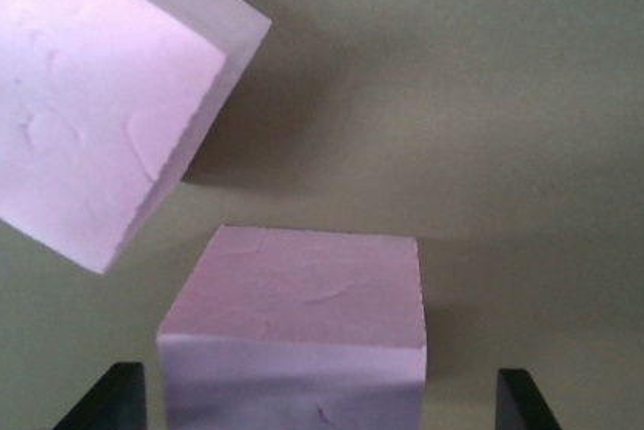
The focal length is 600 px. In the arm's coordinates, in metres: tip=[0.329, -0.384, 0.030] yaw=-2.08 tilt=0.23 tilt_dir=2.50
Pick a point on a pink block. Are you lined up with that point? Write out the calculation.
Pink block: at (51, 62)
Going straight down, the gripper lands at: (321, 398)
Offset right in the image ≈ -0.048 m
Offset up in the image ≈ 0.096 m
Image right, in the arm's axes = (cos(yaw), sin(yaw)) = (cos(-2.08), sin(-2.08)) = (-0.487, -0.873)
Image up, in the arm's axes = (-sin(yaw), cos(yaw)) = (0.873, -0.487)
Move = offset right · image right + offset up · image up = -0.048 · (-0.487, -0.873) + 0.096 · (0.873, -0.487) = (0.107, -0.005) m
Target = tip + move = (0.329, -0.384) + (0.107, -0.005) = (0.436, -0.389) m
Length of the move = √(0.107² + (-0.005)²) = 0.107 m
Lined up (within 0.02 m)? 0.107 ≥ 0.02, so no
